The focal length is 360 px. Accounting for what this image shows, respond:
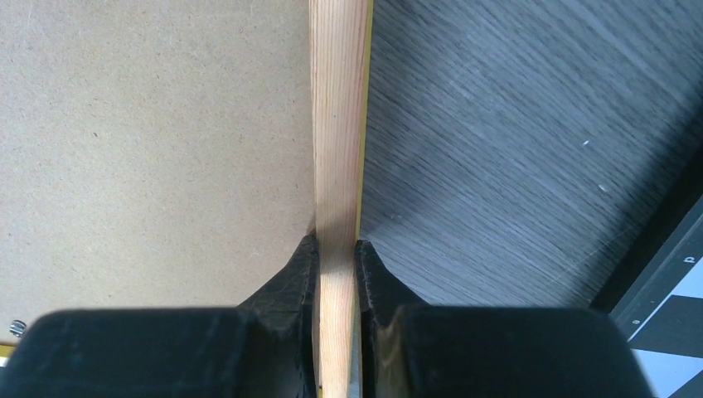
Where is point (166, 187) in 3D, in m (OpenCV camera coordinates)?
(-0.072, -0.006, 0.141)

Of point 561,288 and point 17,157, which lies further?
point 561,288

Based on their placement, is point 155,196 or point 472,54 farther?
point 155,196

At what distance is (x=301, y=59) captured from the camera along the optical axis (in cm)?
10.6

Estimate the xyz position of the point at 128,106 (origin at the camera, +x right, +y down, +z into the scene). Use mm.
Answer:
(-75, -33, 121)

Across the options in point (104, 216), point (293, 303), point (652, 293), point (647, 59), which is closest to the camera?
point (293, 303)

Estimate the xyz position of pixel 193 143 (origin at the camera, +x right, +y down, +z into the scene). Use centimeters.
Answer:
(-5.5, -2.2, 12.8)

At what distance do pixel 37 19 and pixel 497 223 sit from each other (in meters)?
0.171

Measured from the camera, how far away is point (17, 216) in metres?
0.162

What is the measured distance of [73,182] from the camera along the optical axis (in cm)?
14.5

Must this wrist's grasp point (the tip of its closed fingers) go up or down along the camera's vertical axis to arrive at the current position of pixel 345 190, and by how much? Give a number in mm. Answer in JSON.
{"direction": "up", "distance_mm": 23}

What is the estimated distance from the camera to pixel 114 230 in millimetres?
160

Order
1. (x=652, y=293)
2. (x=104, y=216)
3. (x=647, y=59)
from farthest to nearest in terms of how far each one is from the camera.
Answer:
(x=104, y=216), (x=652, y=293), (x=647, y=59)

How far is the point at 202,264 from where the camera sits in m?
0.168

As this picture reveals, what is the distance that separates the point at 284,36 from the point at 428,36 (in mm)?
42

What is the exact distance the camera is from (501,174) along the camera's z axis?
0.430ft

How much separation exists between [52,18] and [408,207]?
0.132m

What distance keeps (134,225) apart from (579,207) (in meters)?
0.184

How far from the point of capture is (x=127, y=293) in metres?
0.189

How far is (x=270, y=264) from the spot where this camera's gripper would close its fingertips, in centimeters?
3.6

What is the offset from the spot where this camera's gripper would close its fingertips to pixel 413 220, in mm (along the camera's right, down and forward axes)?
(30, -11, -1)

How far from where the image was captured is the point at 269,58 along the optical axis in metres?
0.107

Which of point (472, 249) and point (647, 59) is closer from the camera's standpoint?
point (647, 59)

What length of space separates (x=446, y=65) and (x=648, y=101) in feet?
0.209

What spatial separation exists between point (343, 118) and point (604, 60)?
79 millimetres

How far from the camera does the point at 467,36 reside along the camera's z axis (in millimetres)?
104

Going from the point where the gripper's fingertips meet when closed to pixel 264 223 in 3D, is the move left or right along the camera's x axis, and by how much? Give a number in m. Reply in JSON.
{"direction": "left", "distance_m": 0.031}
